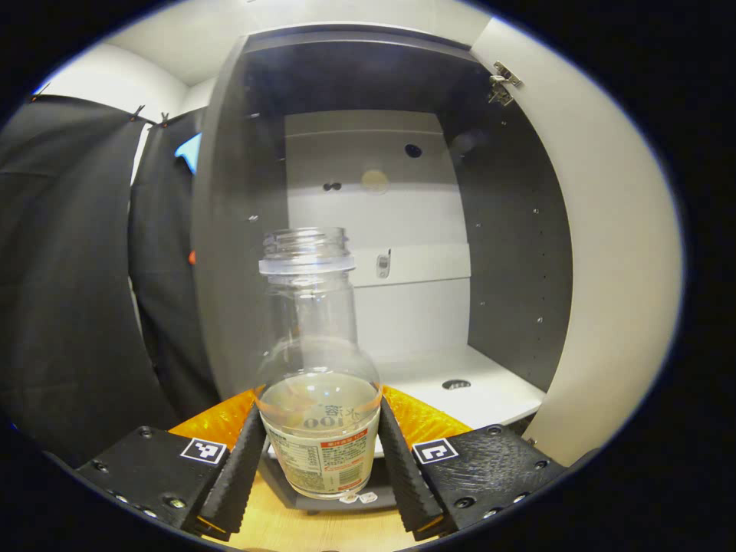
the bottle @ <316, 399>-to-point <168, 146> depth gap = 18 inches
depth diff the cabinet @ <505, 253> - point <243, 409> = 10 inches
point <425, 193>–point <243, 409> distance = 19 inches
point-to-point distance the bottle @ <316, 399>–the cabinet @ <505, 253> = 14 inches
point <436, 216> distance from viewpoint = 18 inches
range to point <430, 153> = 18 inches
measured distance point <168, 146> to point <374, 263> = 34 inches
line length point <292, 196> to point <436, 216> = 11 inches
